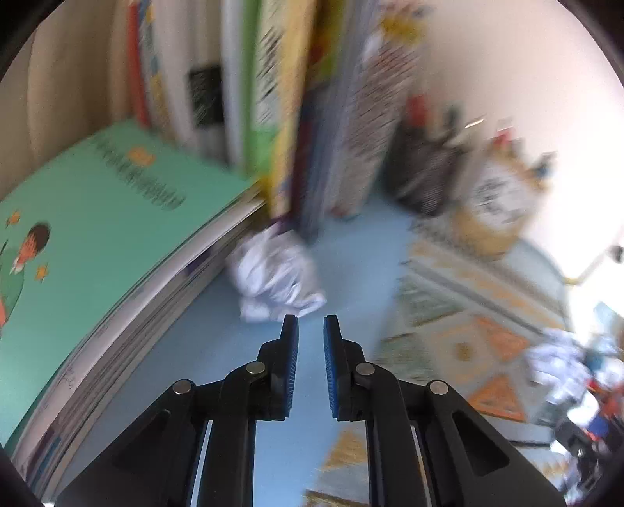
(1) Am I right that the spot located at column 281, row 117 is closer to the camera than the brown pen cup located at column 495, row 211, or not? (Y/N)
Solution: Y
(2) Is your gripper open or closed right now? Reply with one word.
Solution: Open
(3) Give an estimate of the distance between the brown pen cup located at column 495, row 211 and the blue table located at column 308, row 390. Report lengths in inches.
Solution: approx 10.2 inches
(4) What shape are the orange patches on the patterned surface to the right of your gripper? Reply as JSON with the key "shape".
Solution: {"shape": "triangle"}
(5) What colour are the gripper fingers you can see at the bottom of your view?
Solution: The gripper fingers are mostly black.
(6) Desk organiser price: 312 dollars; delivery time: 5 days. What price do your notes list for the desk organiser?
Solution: 312 dollars
